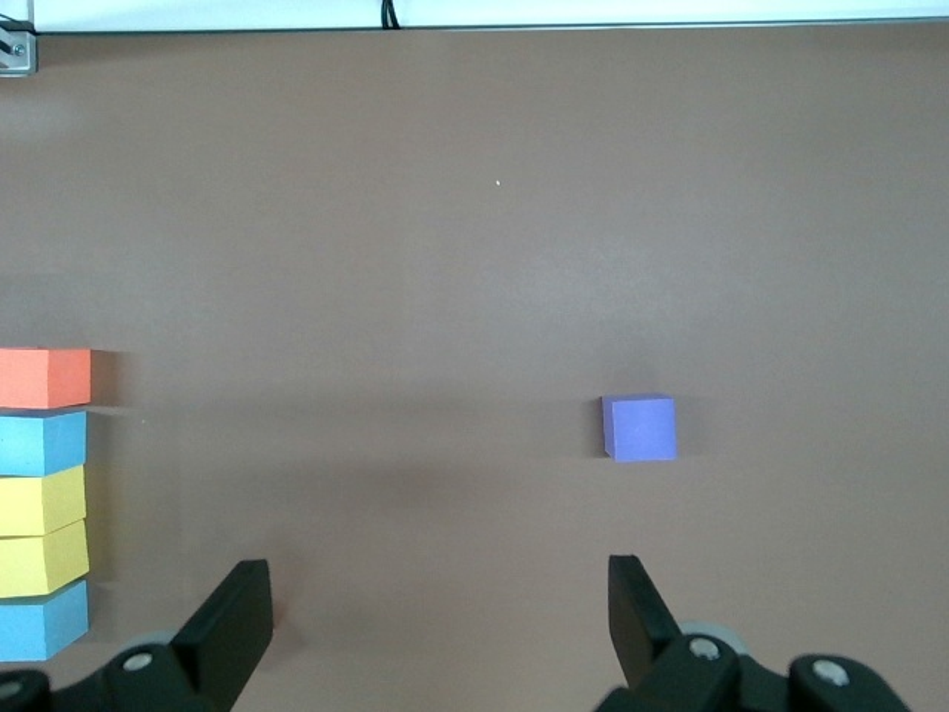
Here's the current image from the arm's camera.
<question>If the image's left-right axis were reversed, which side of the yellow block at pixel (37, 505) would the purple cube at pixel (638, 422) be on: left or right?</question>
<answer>Left.</answer>
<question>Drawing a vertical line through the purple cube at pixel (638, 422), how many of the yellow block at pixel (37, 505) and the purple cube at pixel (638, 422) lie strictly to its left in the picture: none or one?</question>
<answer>One.</answer>
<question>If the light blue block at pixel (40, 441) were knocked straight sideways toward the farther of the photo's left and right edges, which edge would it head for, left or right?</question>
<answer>Right.</answer>
